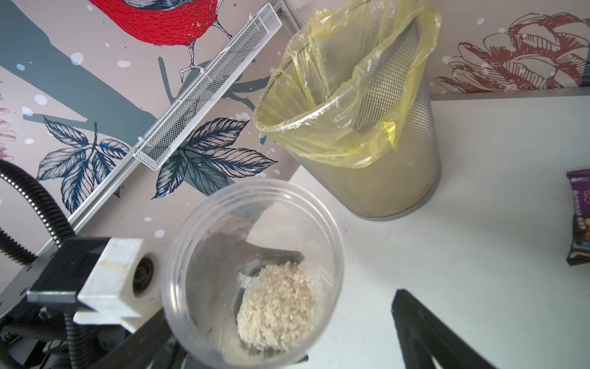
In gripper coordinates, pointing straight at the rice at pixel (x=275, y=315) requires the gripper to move down.
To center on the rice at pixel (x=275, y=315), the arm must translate left.
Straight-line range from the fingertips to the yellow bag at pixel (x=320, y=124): 17 cm.
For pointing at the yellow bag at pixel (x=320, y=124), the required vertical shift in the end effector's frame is up.
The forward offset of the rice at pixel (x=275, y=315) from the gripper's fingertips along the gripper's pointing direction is 3 cm.
